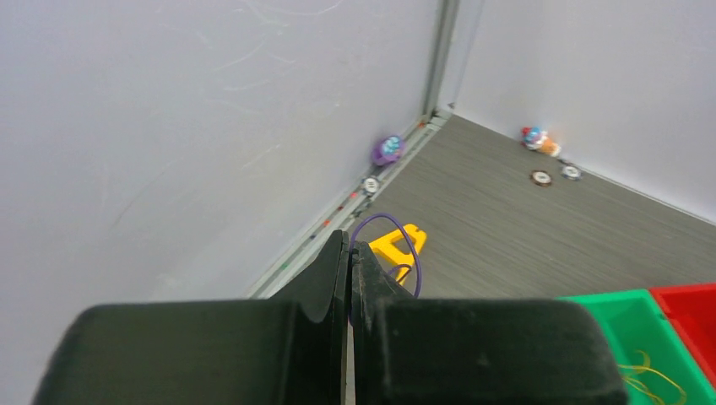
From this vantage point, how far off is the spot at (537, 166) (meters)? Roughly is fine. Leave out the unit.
0.67
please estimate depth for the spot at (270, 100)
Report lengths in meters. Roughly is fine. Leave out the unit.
0.40
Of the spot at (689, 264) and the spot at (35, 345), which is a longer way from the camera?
spot at (689, 264)
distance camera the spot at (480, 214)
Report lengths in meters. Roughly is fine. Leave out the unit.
0.60
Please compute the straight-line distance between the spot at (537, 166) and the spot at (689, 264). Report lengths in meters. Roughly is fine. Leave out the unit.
0.27
